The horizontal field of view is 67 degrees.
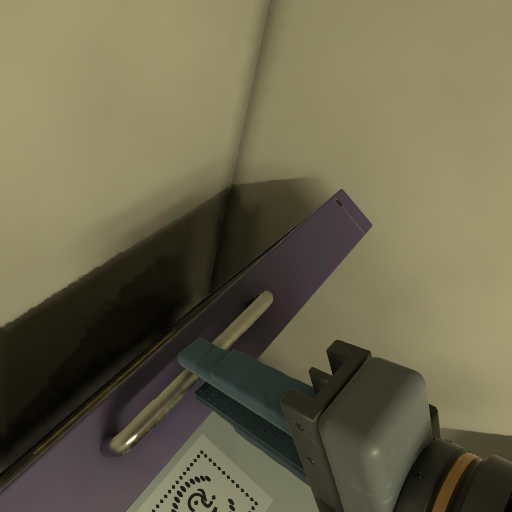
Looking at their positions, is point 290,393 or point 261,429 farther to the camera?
point 261,429

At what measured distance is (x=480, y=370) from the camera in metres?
0.677

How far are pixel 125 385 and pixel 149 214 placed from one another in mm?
367

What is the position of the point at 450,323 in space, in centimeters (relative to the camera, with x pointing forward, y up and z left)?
(66.4, -11.6, -33.4)

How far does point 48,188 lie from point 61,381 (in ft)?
1.423

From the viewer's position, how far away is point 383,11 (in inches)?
19.10

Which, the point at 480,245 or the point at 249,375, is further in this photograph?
the point at 480,245

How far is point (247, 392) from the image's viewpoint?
22.9 centimetres

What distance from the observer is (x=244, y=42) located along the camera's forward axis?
0.572 meters

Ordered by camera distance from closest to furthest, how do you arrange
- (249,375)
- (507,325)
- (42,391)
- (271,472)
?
(249,375), (507,325), (42,391), (271,472)

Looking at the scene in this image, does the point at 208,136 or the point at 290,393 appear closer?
the point at 290,393

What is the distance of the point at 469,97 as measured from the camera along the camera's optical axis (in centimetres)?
47.8

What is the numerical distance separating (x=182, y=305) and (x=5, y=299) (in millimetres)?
525

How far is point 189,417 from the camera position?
33.1cm

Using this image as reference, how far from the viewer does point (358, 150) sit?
601 millimetres

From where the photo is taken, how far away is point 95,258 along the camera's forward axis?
58.4 cm

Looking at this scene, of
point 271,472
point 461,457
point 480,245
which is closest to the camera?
point 461,457

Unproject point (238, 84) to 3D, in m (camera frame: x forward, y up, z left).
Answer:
(0.622, 0.276, 0.028)

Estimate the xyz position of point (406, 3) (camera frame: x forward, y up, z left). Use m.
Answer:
(0.467, 0.305, -0.182)

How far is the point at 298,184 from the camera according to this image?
2.311 feet

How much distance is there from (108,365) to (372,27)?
790mm

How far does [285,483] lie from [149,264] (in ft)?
1.810

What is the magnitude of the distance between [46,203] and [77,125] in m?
0.099
